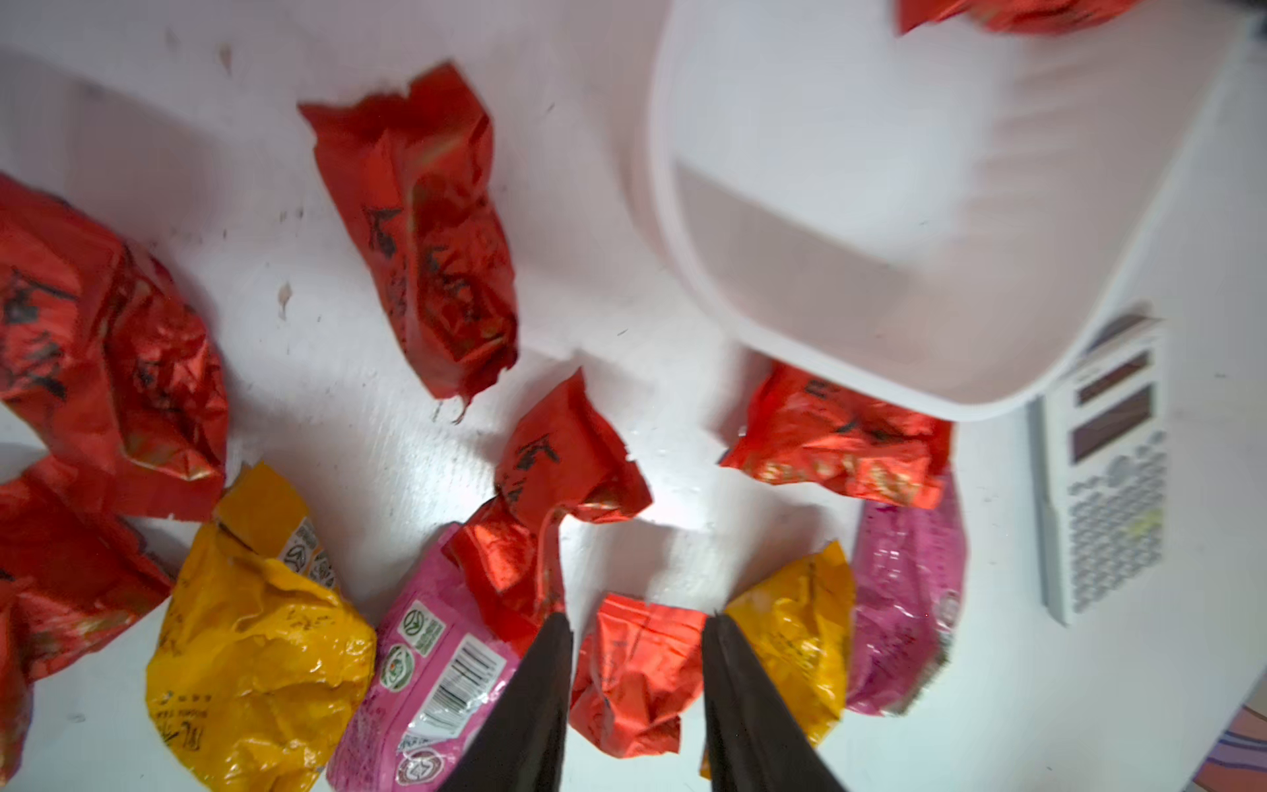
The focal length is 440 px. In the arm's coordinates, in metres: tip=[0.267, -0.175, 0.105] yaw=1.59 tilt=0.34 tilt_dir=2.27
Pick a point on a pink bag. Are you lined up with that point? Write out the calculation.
Pink bag: pixel (442, 669)
Spot straight below the gripper: (591, 515)
Offset right in the picture ~ -0.051 m
Offset up in the picture ~ -0.051 m
Picture right, in the arm's axes = (cos(yaw), sin(yaw)) = (cos(1.59), sin(1.59)) = (-0.019, 1.000)
Picture up, in the arm's axes = (-sin(yaw), cos(yaw)) = (-1.000, -0.019)
Move = offset right * picture right + offset up * picture up = -0.051 * (-0.019, 1.000) + (-0.051) * (-1.000, -0.019) = (0.052, -0.050) m
Target = tip + move = (0.267, -0.175) + (0.052, -0.050) = (0.319, -0.225) m
Distance to move = sqrt(0.052**2 + (-0.050)**2) = 0.072 m
Lined up (within 0.02 m)? 0.072 >= 0.02, so no
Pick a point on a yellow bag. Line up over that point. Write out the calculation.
Yellow bag: pixel (261, 666)
Spot straight below the gripper: (591, 515)
Offset right in the picture ~ -0.102 m
Offset up in the picture ~ -0.039 m
Picture right, in the arm's axes = (cos(yaw), sin(yaw)) = (cos(1.59), sin(1.59)) = (-0.019, 1.000)
Picture up, in the arm's axes = (-sin(yaw), cos(yaw)) = (-1.000, -0.019)
Move = offset right * picture right + offset up * picture up = -0.102 * (-0.019, 1.000) + (-0.039) * (-1.000, -0.019) = (0.041, -0.101) m
Target = tip + move = (0.267, -0.175) + (0.041, -0.101) = (0.308, -0.276) m
Distance to move = sqrt(0.041**2 + (-0.101)**2) = 0.109 m
Lined up to begin with (within 0.02 m)? 0.109 >= 0.02, so no
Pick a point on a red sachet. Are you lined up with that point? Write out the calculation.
Red sachet: pixel (112, 377)
Spot straight below the gripper: (591, 515)
Offset right in the picture ~ -0.127 m
Offset up in the picture ~ 0.045 m
Picture right, in the arm's axes = (cos(yaw), sin(yaw)) = (cos(1.59), sin(1.59)) = (-0.019, 1.000)
Picture up, in the arm's axes = (-sin(yaw), cos(yaw)) = (-1.000, -0.019)
Move = offset right * picture right + offset up * picture up = -0.127 * (-0.019, 1.000) + 0.045 * (-1.000, -0.019) = (-0.043, -0.128) m
Target = tip + move = (0.267, -0.175) + (-0.043, -0.128) = (0.224, -0.303) m
Distance to move = sqrt((-0.043)**2 + (-0.128)**2) = 0.135 m
Lined up (within 0.02 m)? 0.135 >= 0.02, so no
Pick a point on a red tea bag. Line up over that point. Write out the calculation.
Red tea bag: pixel (640, 666)
Spot straight below the gripper: (591, 515)
Offset right in the picture ~ 0.021 m
Offset up in the picture ~ -0.072 m
Picture right, in the arm's axes = (cos(yaw), sin(yaw)) = (cos(1.59), sin(1.59)) = (-0.019, 1.000)
Picture up, in the arm's axes = (-sin(yaw), cos(yaw)) = (-1.000, -0.019)
Move = offset right * picture right + offset up * picture up = 0.021 * (-0.019, 1.000) + (-0.072) * (-1.000, -0.019) = (0.072, 0.022) m
Target = tip + move = (0.267, -0.175) + (0.072, 0.022) = (0.339, -0.153) m
Distance to move = sqrt(0.072**2 + 0.022**2) = 0.075 m
Lined up to begin with (within 0.02 m)? 0.075 >= 0.02, so no
